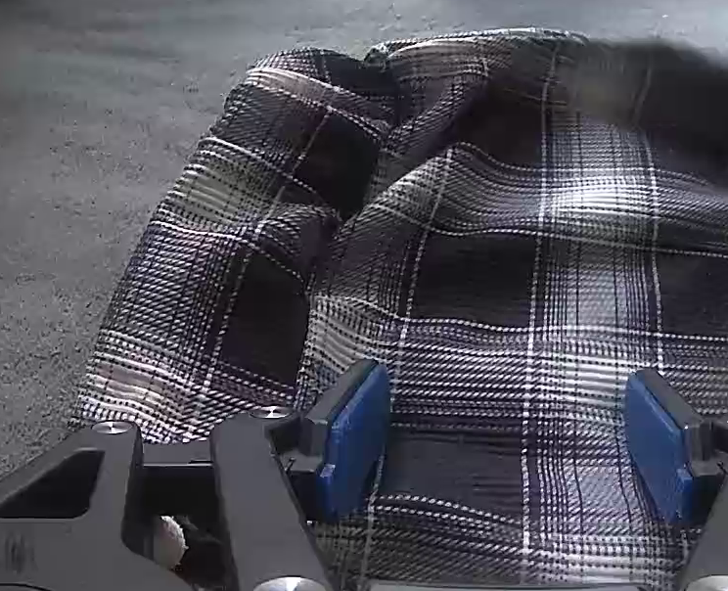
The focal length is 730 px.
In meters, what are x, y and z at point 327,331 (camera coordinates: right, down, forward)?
(-0.008, 0.008, 0.161)

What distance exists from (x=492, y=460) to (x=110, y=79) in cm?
18.8

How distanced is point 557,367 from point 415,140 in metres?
0.072

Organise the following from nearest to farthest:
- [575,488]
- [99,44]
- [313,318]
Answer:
[575,488], [313,318], [99,44]

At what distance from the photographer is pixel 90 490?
95 mm

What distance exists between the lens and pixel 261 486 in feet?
0.296

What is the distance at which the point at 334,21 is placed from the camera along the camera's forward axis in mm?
268

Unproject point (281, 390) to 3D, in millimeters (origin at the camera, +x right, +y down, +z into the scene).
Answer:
(-17, 19, 149)

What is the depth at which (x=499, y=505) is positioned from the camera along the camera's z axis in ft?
0.449

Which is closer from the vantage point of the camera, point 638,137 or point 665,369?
point 665,369

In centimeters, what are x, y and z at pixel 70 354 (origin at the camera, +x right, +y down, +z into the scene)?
(-7.1, 1.5, 16.8)

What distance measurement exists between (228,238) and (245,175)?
0.018 metres

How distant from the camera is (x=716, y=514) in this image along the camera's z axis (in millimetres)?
74

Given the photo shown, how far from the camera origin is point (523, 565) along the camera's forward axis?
0.419 ft

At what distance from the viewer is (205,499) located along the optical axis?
0.101 metres

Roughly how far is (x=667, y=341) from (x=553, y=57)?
0.102 metres

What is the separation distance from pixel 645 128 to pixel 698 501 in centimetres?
14.6

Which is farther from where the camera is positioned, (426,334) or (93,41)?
(93,41)

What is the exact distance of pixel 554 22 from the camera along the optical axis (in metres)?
0.266

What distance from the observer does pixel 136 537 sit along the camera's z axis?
83 mm

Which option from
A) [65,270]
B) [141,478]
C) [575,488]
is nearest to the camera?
[141,478]

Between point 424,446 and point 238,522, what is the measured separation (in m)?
0.068

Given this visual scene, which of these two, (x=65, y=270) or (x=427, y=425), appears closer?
(x=427, y=425)
